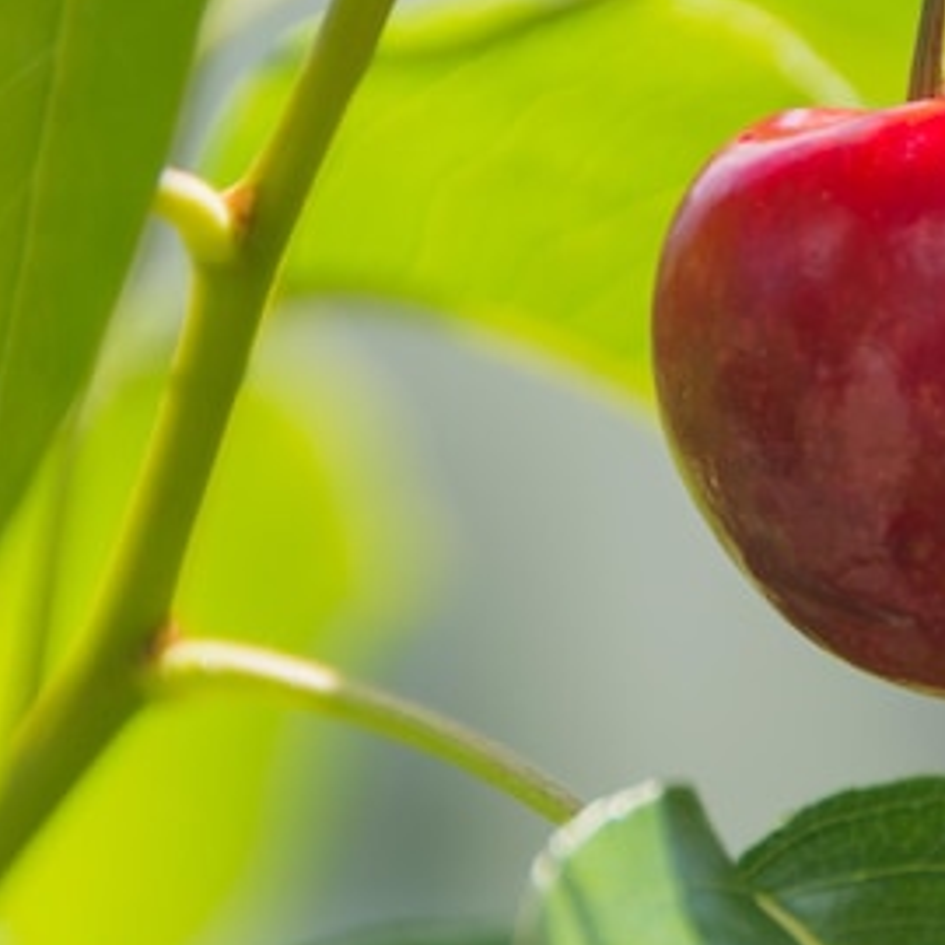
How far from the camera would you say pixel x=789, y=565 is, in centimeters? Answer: 16.6 cm
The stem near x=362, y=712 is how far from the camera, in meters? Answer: 0.187 m
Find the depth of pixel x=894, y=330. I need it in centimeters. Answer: 16.2 cm
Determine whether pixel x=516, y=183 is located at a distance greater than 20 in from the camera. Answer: nope
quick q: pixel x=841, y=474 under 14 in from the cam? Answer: yep
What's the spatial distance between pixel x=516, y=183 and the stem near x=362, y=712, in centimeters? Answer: 3.9 cm
